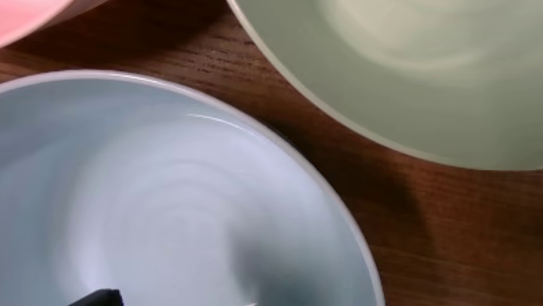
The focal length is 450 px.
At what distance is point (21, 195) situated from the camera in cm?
14.1

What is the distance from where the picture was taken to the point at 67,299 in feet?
0.53

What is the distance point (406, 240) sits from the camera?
140 mm

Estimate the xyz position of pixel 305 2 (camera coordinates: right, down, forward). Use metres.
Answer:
(0.010, -0.042, 0.123)

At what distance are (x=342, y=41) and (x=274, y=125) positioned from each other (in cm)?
3.2

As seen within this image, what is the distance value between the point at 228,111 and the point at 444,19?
0.232ft

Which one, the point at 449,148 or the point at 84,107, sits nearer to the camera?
the point at 449,148

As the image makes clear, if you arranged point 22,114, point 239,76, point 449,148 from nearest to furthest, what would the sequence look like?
point 449,148, point 22,114, point 239,76

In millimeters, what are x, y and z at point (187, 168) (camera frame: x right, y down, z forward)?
(-26, 5, 146)

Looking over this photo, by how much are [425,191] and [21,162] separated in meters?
0.12

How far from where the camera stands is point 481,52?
0.394 feet

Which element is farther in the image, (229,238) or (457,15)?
(229,238)

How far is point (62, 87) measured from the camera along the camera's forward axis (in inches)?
3.97

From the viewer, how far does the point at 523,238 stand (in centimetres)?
13.2

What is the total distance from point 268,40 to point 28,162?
86 millimetres

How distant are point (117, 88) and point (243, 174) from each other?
52 millimetres

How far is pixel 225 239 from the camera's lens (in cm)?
15.0

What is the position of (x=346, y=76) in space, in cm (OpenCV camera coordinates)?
(1.8, -1.9, 10.8)

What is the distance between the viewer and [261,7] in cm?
9.3

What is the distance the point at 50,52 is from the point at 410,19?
10.7 cm

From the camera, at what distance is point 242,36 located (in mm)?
132

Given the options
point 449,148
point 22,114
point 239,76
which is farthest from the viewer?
point 239,76

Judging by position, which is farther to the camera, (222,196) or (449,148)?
(222,196)
